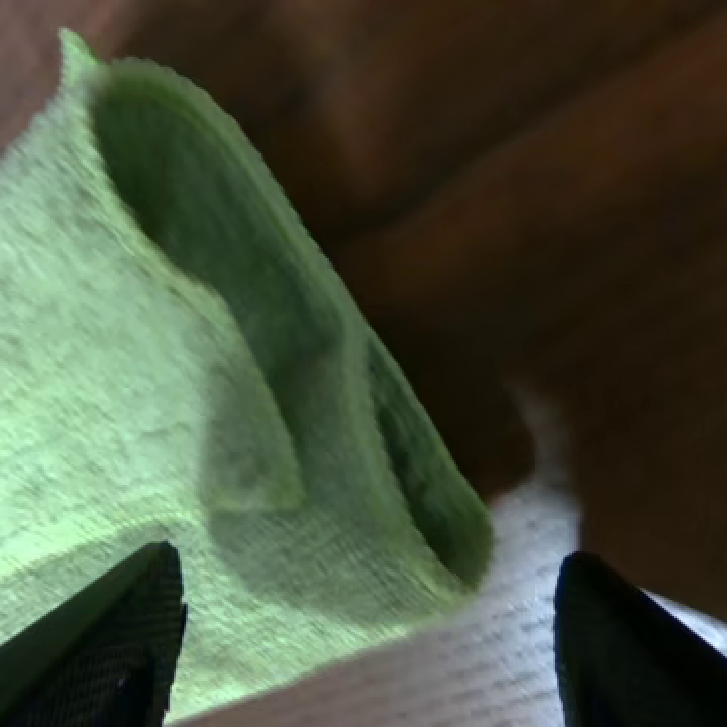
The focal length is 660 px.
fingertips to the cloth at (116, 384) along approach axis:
3 cm
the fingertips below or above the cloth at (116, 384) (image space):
below
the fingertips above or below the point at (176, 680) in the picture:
above
